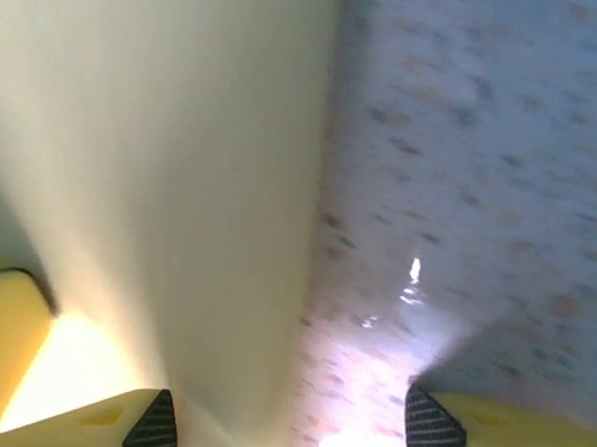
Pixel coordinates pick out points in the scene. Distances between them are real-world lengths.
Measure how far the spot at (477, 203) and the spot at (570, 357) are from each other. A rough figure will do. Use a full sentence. The segment joining the spot at (477, 203) and the spot at (570, 357) has a length of 1 in.
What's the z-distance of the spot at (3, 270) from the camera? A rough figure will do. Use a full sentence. Seen from the camera, the spot at (3, 270) lies at a depth of 4 in.
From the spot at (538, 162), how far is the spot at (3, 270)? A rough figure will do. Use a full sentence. The actual distance between the spot at (538, 162) and the spot at (3, 270) is close to 4 in.
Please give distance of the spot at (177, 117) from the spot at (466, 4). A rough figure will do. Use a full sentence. The actual distance between the spot at (177, 117) and the spot at (466, 4) is close to 2 in.
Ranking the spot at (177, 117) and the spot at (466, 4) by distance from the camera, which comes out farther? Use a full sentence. Of the spot at (177, 117) and the spot at (466, 4), the more remote from the camera is the spot at (177, 117).
